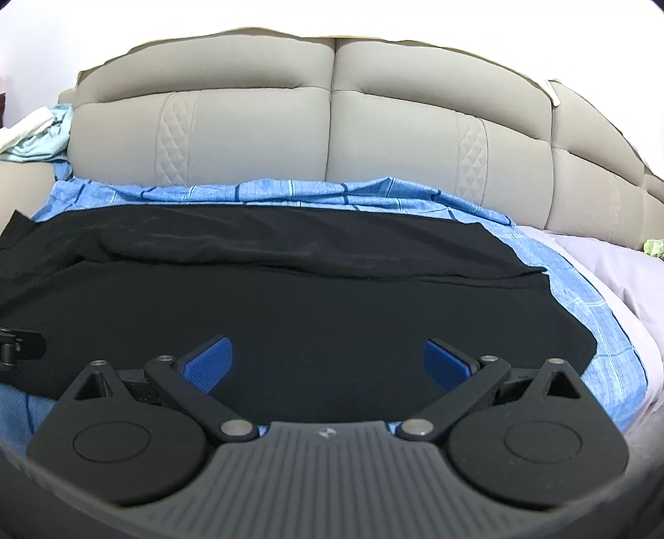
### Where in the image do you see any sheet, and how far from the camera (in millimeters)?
(373, 195), 612 millimetres

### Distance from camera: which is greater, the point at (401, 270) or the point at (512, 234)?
The more distant is the point at (512, 234).

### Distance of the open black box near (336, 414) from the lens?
I can't answer that: there isn't an open black box in the photo.

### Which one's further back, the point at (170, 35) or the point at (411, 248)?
Looks like the point at (170, 35).

